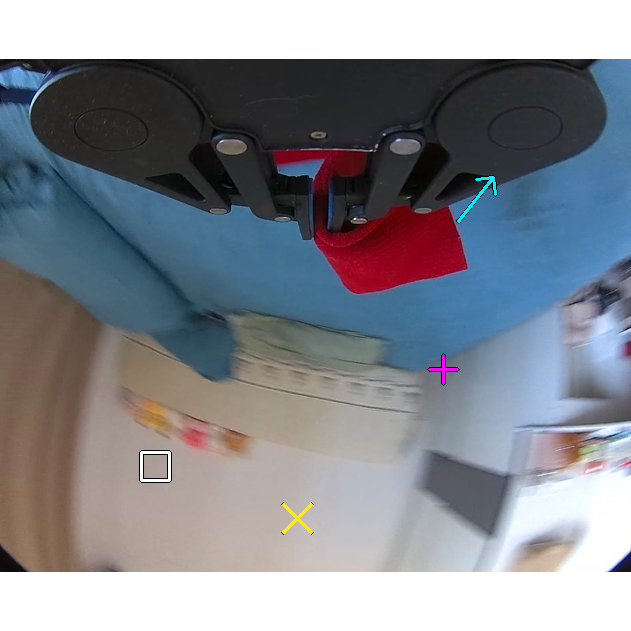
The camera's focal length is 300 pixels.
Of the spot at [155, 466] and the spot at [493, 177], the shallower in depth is the spot at [493, 177].
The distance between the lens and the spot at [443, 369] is 1.61 m.
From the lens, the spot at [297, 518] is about 1.40 m away.
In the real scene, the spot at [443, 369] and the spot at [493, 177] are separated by 1.75 m, point to point.
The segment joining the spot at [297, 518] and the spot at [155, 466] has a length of 0.95 m.
